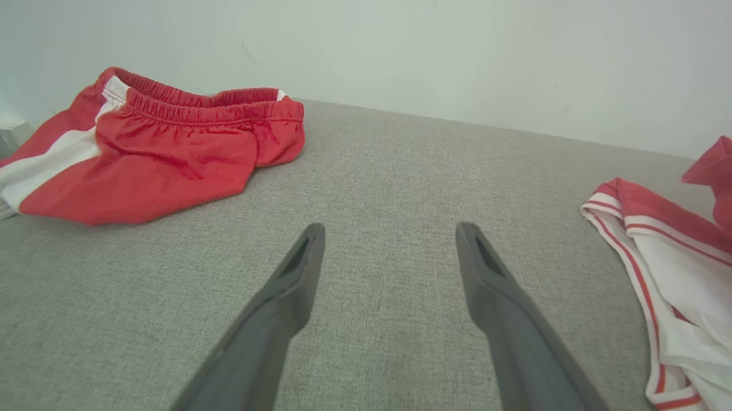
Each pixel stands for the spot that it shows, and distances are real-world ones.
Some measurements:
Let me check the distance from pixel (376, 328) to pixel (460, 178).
Roughly 17.0 cm.

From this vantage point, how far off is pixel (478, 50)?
The depth is 55.1 cm.

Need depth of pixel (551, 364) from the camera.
Approximately 5.8 cm.

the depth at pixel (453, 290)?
It's 19.8 cm away.

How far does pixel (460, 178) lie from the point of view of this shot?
I'd estimate 29.5 cm.

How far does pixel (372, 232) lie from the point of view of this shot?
The camera is 23.3 cm from pixel (372, 232).

